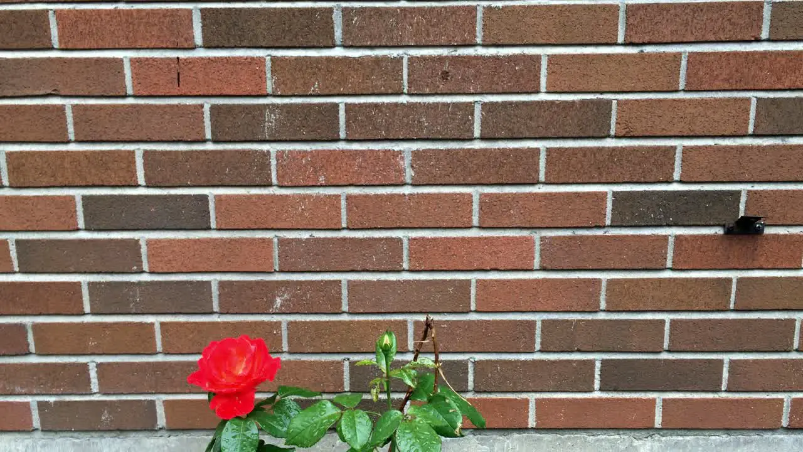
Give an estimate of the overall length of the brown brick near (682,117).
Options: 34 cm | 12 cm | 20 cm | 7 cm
20 cm
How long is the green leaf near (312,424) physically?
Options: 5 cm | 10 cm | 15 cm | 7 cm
7 cm
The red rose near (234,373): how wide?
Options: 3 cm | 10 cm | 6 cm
10 cm
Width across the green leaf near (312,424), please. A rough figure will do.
4 cm
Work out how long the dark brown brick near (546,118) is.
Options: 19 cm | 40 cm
19 cm
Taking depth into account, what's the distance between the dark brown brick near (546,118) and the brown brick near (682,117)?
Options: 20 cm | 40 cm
20 cm
